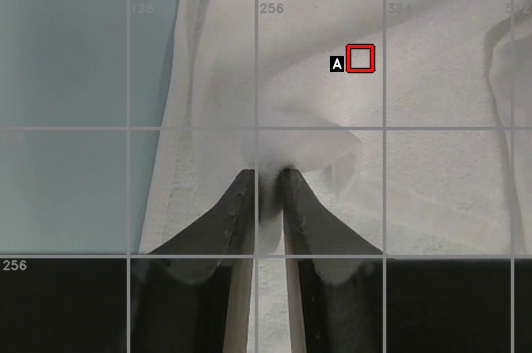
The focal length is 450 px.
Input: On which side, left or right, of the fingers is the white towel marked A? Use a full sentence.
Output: In the photo, the white towel marked A is found to the right of the gripper.
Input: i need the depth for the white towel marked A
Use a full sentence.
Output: Measured from the camera, the white towel marked A is 18.5 cm away.
